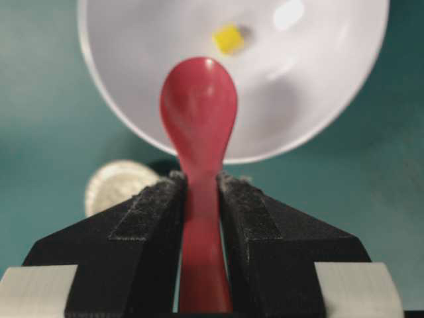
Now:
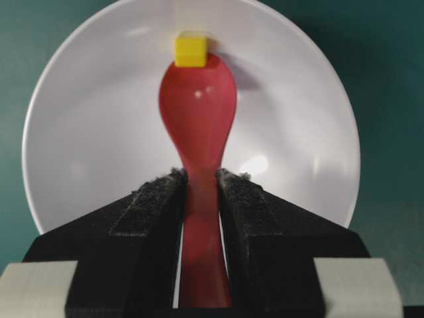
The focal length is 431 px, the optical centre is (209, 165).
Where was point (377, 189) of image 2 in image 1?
[403, 35]
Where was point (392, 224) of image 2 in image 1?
[415, 71]
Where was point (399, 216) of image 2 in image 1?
[423, 63]
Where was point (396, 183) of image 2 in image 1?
[422, 29]
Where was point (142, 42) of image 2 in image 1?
out of view
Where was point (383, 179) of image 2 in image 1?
[410, 25]
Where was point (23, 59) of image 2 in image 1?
out of view
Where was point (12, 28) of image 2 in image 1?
out of view
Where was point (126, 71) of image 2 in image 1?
out of view
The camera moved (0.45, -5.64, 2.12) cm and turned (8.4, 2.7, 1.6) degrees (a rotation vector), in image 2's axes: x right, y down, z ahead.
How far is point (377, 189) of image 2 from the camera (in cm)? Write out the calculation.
In image 1: (403, 35)
Lens distortion: small
Without the rotation = (403, 35) rotated by (-8.4, -2.7, -1.6) degrees = (371, 99)
Shift in y = 99 - 189 = -90 px
Pixels from centre = 99 - 165 = -66 px
Depth = (focal length * move down - pixels from centre * move ahead) / shift = (431 * (-5.64) - (-66) * 2.12) / (-90) = (-2430.84 - (-139.92)) / (-90) = -2290.92 / (-90) = 25.5 cm
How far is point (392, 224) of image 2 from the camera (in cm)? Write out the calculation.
In image 1: (415, 71)
Lens distortion: small
Without the rotation = (415, 71) rotated by (-8.4, -2.7, -1.6) degrees = (385, 132)
Shift in y = 132 - 224 = -92 px
Pixels from centre = 132 - 165 = -33 px
Depth = (focal length * move down - pixels from centre * move ahead) / shift = (431 * (-5.64) - (-33) * 2.12) / (-92) = (-2430.84 - (-69.96)) / (-92) = -2360.88 / (-92) = 25.7 cm
